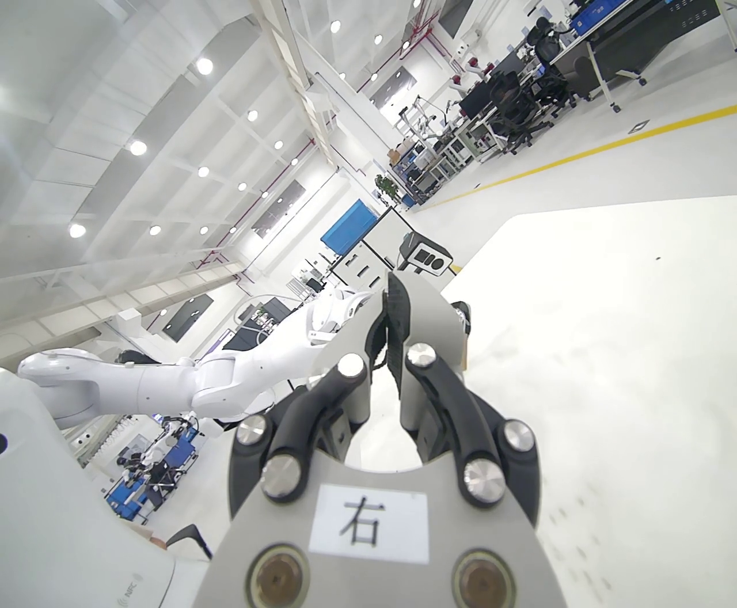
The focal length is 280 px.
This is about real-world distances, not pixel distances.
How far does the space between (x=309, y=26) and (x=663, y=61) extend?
4.438 metres

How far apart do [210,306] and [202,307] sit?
0.571 feet

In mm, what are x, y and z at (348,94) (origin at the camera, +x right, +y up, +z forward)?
(-496, 3529, 4952)

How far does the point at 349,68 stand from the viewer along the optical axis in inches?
215.23

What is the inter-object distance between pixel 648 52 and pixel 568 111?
72.04 inches

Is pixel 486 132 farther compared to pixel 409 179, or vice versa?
pixel 409 179

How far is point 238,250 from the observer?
21.356 feet

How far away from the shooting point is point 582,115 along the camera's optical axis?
10.260 ft

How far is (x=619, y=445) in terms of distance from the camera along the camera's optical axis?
0.206 metres

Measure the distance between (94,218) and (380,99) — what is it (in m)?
5.972

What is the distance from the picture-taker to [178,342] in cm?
580.0

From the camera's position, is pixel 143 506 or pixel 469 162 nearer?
pixel 143 506

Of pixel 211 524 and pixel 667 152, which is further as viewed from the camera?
pixel 211 524

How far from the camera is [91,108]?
248.0 cm

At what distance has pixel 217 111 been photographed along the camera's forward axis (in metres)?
3.985

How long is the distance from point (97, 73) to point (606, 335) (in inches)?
163.90

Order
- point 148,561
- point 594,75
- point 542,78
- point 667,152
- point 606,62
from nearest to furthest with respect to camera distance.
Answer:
point 148,561
point 667,152
point 606,62
point 594,75
point 542,78

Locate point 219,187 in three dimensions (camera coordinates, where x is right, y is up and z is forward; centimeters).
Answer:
(-308.9, 196.0, 526.7)

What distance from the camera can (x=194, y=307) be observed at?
597.2 centimetres

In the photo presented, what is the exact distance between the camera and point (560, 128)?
3385 millimetres

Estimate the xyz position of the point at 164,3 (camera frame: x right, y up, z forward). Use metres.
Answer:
(-2.072, 2.742, 2.316)

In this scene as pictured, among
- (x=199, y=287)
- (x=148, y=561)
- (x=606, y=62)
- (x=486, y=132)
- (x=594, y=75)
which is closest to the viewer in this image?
(x=148, y=561)

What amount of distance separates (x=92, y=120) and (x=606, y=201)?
470.2 centimetres
